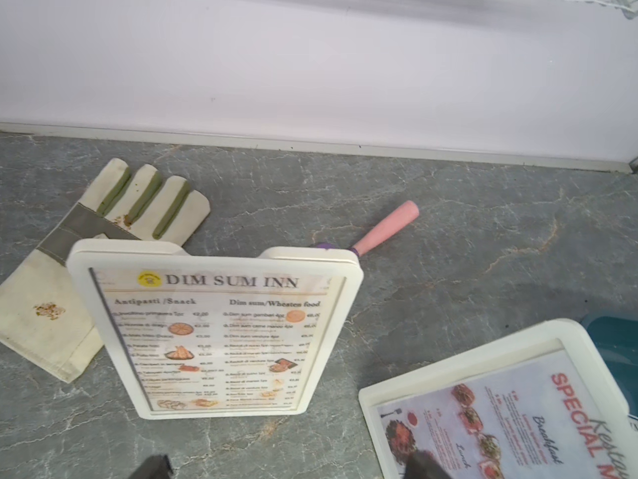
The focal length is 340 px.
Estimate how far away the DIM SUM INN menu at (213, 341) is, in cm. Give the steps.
Actual size: about 14.5 cm
Edge pixels: (120, 338), (319, 345)
Size in the image = sqrt((319 - 120)^2 + (345 - 338)^2) = 199 px
Distance = focal length * actual size / size in the image = 340 * 14.5 / 199 = 24.8 cm
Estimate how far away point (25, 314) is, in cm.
35.9
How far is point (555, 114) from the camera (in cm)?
53.0
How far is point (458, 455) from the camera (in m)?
0.28
